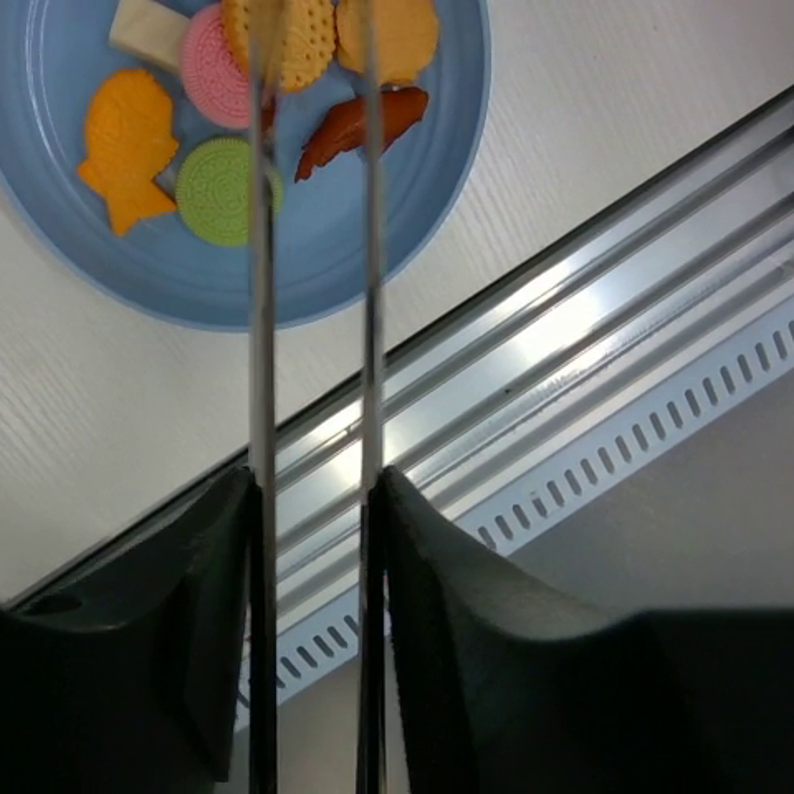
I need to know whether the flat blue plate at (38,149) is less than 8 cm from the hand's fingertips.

No

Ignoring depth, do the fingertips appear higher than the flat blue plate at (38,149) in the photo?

No

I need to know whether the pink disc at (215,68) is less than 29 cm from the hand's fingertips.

Yes

